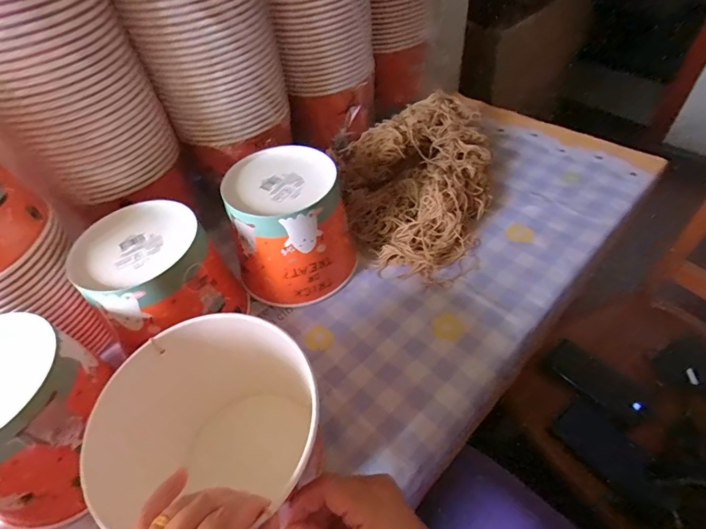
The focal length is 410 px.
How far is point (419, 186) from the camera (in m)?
0.569
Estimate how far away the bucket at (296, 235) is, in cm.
49.9
